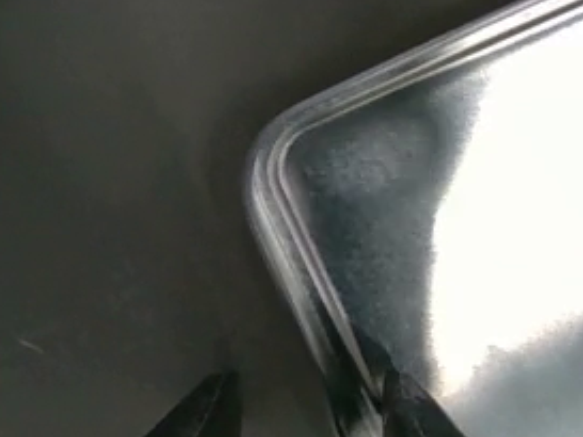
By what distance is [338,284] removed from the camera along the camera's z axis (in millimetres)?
140

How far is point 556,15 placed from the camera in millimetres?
128

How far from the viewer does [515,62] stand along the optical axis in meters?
0.130

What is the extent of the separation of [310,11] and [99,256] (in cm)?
5.3

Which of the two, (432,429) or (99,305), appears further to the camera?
(99,305)

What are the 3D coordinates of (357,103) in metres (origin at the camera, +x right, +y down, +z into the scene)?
(0.010, -0.018, 0.132)

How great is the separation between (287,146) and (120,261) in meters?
0.034

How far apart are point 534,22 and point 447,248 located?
38 millimetres

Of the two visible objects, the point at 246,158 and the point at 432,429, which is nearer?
the point at 432,429

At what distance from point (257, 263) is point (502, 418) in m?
0.053

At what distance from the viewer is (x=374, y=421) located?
0.481 ft

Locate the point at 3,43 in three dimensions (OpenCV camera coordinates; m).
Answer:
(-0.044, -0.027, 0.131)

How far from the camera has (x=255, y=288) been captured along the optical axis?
0.142 metres

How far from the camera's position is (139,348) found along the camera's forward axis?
14.5 cm

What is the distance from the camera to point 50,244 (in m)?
0.139

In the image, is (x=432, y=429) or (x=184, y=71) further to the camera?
(x=184, y=71)

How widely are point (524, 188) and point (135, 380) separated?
74 millimetres

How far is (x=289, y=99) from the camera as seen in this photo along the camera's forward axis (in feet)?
0.437

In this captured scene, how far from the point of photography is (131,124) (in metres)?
0.134

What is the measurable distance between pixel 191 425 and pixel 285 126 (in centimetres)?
4.9

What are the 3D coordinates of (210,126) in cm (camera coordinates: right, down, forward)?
(-1.3, -1.4, 13.4)
